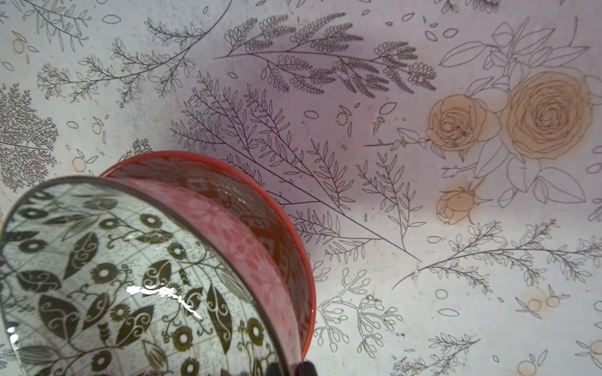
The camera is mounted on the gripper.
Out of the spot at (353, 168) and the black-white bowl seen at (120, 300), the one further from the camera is the spot at (353, 168).
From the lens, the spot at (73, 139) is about 0.193 m away.
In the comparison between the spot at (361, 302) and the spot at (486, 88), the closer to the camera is the spot at (486, 88).
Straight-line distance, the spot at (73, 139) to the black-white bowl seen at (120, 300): 0.110 m.
